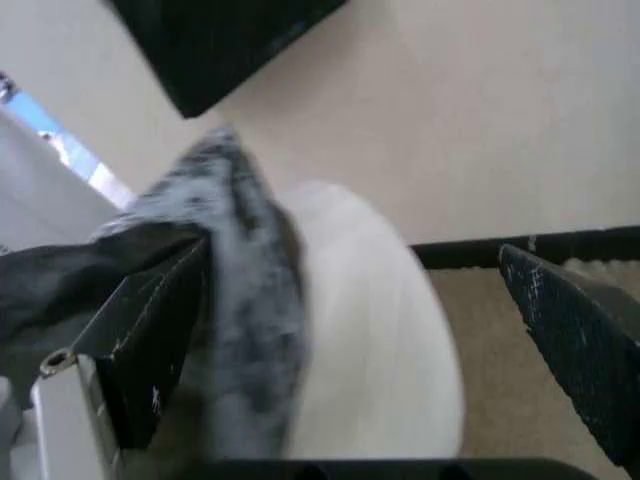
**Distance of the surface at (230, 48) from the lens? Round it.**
13 in

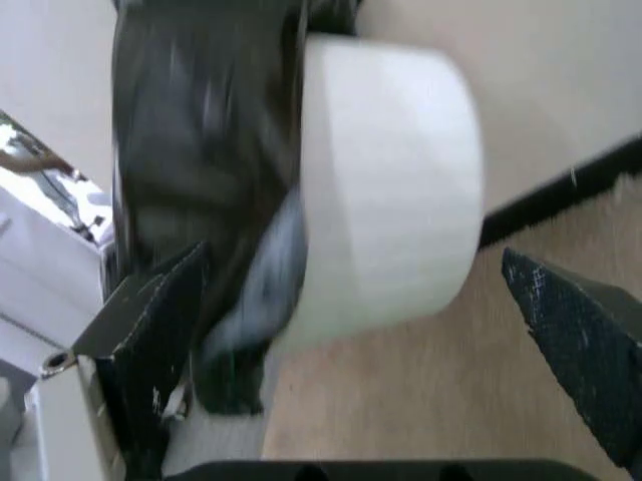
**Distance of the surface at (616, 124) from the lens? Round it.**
17 in

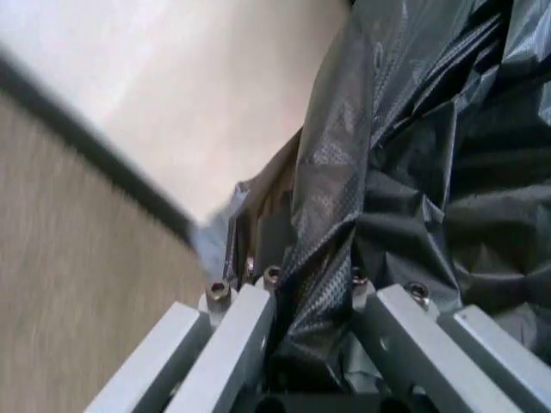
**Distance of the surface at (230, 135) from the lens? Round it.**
15 in

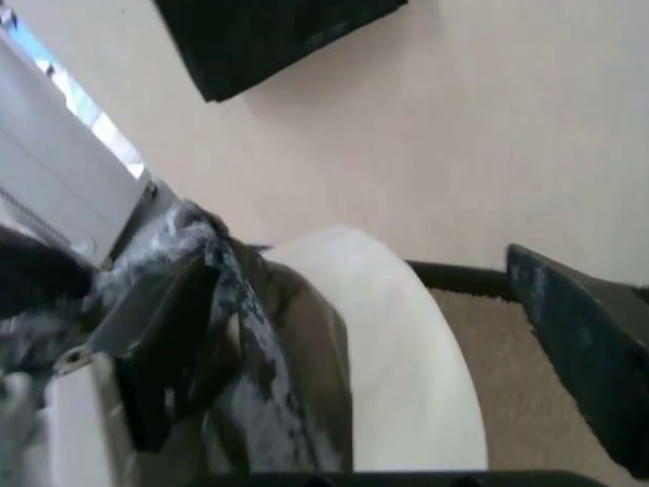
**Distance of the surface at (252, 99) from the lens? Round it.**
19 in

